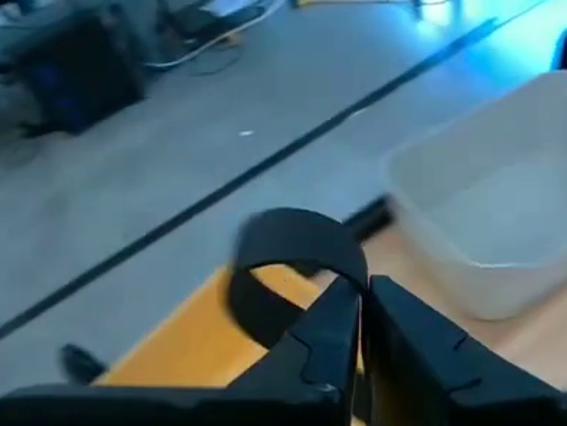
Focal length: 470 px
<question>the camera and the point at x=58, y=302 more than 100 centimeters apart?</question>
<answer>Yes.</answer>
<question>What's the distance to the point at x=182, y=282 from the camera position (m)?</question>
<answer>Roughly 1.612 meters.</answer>
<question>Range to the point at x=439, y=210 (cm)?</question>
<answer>Roughly 41.1 centimeters.</answer>
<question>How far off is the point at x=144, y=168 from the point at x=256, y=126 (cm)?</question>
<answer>Roughly 54.4 centimeters.</answer>
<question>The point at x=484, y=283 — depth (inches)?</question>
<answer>Roughly 11.5 inches.</answer>
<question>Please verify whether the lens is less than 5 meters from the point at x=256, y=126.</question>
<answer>Yes.</answer>
